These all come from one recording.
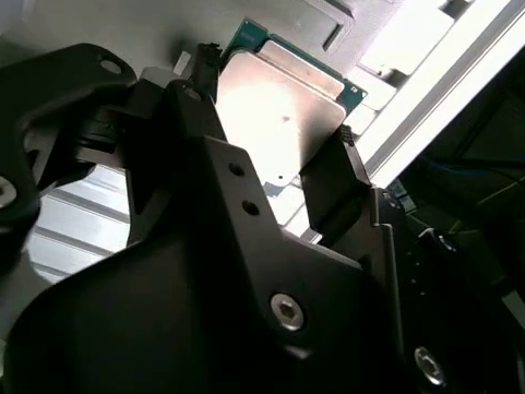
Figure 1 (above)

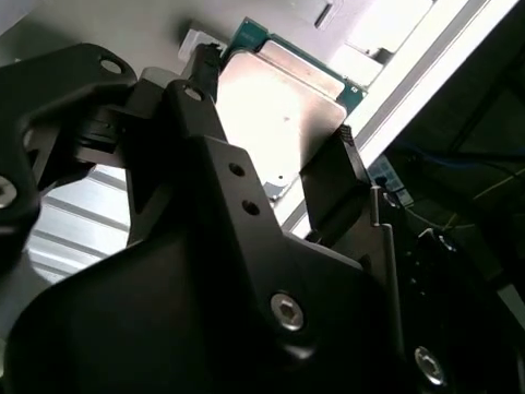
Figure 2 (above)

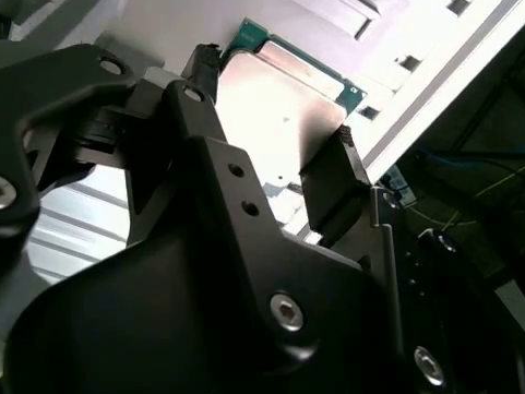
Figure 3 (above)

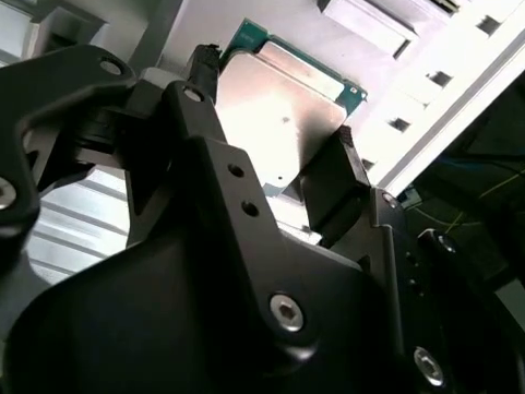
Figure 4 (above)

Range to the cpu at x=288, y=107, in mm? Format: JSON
{"estimate_mm": 145}
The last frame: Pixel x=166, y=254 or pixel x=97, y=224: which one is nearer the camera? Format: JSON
{"estimate": "pixel x=166, y=254"}
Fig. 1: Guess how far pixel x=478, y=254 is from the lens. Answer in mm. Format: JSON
{"estimate_mm": 1517}
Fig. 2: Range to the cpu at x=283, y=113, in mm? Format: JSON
{"estimate_mm": 145}
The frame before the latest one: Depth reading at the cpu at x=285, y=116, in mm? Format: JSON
{"estimate_mm": 146}
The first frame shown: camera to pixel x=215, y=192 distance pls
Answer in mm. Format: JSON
{"estimate_mm": 82}
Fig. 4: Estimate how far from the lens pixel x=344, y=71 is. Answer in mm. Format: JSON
{"estimate_mm": 274}
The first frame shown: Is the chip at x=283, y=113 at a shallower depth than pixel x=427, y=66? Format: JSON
{"estimate": true}
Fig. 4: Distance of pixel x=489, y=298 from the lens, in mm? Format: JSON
{"estimate_mm": 114}
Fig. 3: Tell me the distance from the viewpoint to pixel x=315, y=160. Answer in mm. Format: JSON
{"estimate_mm": 159}
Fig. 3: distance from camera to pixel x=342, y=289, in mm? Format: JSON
{"estimate_mm": 91}
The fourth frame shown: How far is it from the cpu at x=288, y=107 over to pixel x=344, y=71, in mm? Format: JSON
{"estimate_mm": 145}
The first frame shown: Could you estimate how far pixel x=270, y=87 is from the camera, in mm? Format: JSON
{"estimate_mm": 138}
